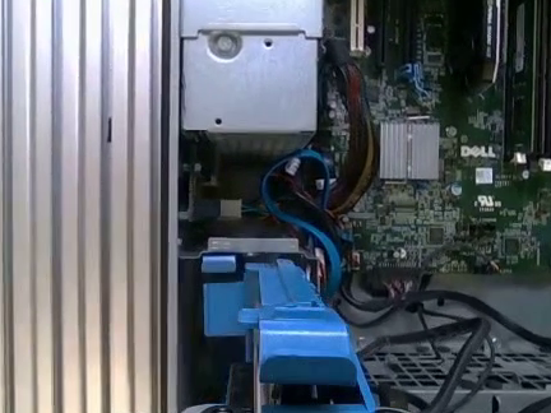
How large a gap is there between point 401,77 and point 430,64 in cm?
2.4

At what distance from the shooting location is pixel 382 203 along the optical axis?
382 millimetres

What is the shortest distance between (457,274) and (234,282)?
21.7cm

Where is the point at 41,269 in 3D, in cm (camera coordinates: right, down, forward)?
(-18.7, 5.1, 39.1)

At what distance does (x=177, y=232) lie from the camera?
25.1 cm

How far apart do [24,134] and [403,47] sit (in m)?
0.299

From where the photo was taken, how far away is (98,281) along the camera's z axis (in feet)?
1.293

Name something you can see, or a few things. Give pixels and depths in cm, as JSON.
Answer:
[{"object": "blue carrier", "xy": [309, 407], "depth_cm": 10.2}]

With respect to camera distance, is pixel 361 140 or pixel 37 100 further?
pixel 37 100

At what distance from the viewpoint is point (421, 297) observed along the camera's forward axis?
381mm

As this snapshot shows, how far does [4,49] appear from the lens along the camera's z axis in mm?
391

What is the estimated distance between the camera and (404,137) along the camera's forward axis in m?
0.376

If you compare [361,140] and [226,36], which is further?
[361,140]

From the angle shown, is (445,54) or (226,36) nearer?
(226,36)

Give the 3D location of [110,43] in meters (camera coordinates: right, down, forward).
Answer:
(-0.131, -0.129, 0.398)

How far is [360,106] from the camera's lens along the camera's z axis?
1.027ft

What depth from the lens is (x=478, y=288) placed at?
0.398 meters

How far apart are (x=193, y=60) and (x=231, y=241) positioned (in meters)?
0.086
